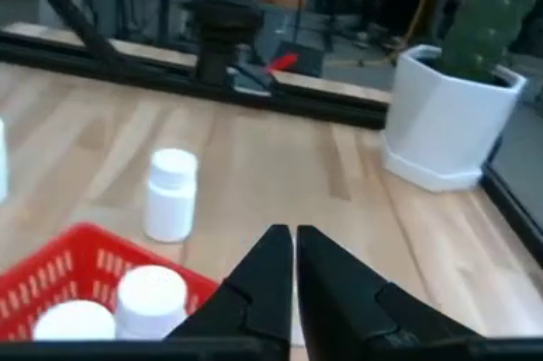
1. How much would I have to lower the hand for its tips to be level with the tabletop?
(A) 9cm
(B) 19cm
B
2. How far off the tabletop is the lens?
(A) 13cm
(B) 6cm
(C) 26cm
C
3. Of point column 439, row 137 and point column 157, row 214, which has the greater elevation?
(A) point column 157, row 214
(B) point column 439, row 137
B
